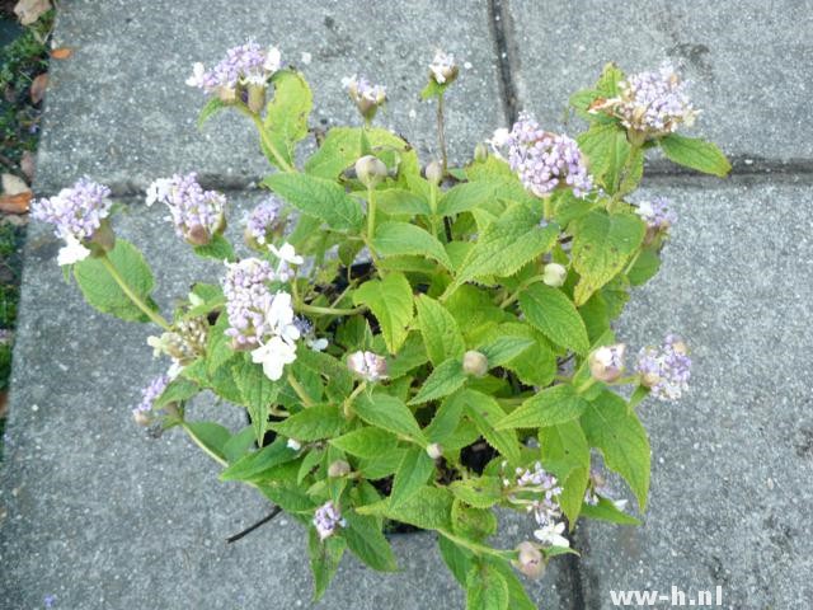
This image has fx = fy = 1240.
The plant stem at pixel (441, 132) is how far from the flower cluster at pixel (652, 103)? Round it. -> 25 cm
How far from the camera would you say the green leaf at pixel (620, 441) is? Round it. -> 92 cm
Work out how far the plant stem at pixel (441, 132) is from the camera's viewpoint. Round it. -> 104 cm
